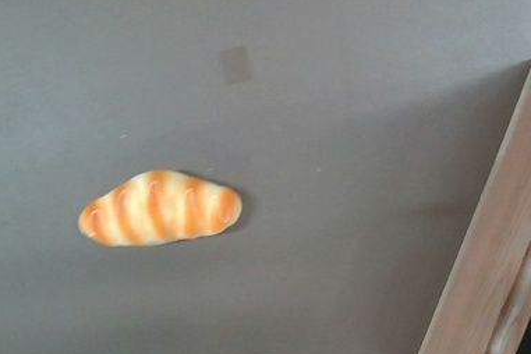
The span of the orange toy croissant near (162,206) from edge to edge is 5.8cm.
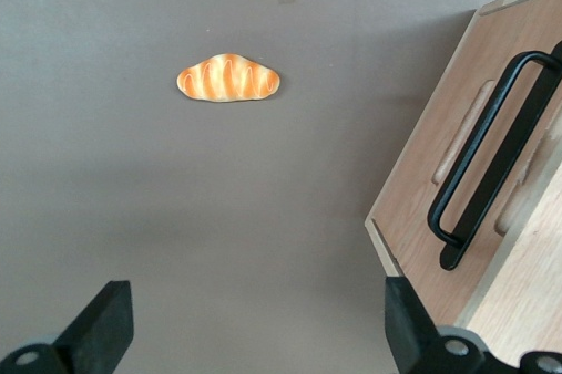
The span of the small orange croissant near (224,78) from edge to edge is 6.2cm.
